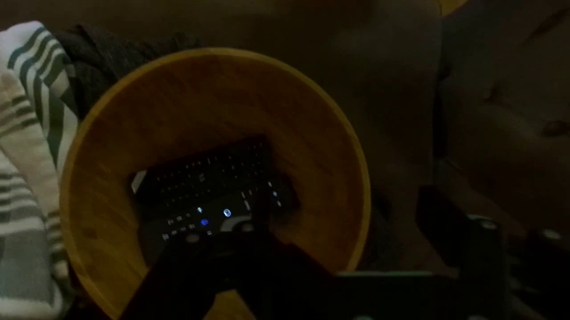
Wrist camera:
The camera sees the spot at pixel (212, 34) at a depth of 0.463 m.
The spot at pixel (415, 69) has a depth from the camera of 0.586 m.
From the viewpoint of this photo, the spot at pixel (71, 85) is 0.345 m away.
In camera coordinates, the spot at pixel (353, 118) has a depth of 0.528 m.
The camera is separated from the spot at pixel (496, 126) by 0.521 m.
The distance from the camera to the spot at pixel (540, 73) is 0.478 m.
